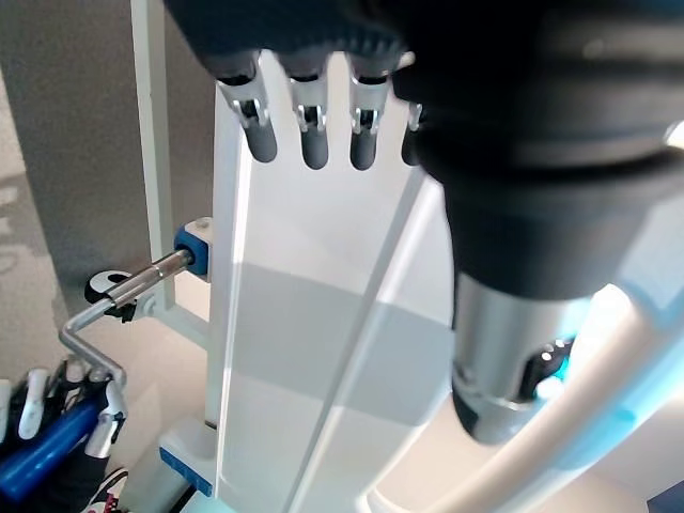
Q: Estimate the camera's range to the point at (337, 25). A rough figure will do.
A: Looks like 6 cm.
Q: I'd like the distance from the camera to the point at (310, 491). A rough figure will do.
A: The depth is 35 cm.
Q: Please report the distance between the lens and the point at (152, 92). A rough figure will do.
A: 44 cm from the camera.
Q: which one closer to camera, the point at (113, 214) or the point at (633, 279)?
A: The point at (633, 279) is closer to the camera.
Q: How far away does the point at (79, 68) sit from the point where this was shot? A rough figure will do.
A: Its depth is about 49 cm.
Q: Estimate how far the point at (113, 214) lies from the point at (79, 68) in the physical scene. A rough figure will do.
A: Just about 24 cm.
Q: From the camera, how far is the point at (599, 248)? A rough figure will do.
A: I'd estimate 6 cm.
